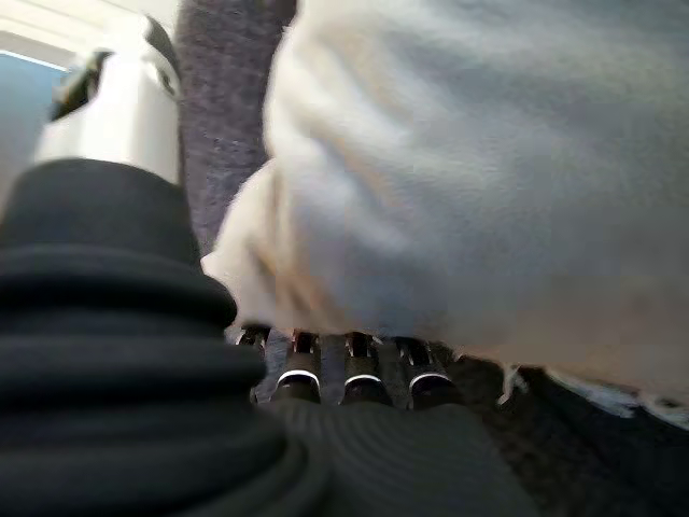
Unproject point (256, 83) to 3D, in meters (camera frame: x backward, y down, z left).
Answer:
(-0.337, -0.152, 0.061)

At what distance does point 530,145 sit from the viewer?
0.222 feet

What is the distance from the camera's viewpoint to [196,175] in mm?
348

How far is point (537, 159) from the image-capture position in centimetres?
6.8

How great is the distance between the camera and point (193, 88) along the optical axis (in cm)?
34.8

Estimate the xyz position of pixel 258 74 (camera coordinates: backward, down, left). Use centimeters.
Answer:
(-33.6, -15.9, 5.9)

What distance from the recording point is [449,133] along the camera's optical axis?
72 millimetres

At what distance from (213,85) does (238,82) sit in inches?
1.03

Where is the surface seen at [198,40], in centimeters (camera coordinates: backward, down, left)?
(-34.2, -19.5, 11.9)

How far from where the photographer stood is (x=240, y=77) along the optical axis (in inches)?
13.32

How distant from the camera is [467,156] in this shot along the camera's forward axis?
7.1 centimetres

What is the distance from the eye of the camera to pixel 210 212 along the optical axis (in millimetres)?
340

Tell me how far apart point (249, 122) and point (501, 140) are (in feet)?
1.013

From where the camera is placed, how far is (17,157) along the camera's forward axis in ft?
1.447
